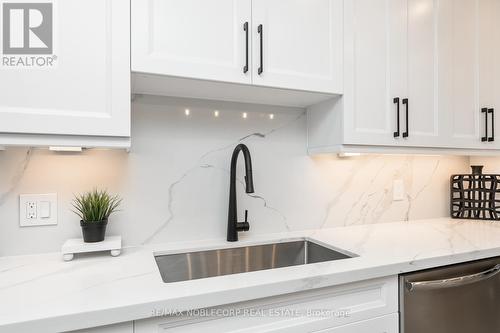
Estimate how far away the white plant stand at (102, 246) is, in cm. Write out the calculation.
Edge pixels: (61, 250), (122, 244)
True size ≈ 22.4 cm
Apparent size = √((122 − 61)² + (250 − 244)²) = 61 px
Focal length ≈ 300 px
Distance = focal length × true size / apparent size = 300 × 22.4 / 61 = 110.2 cm
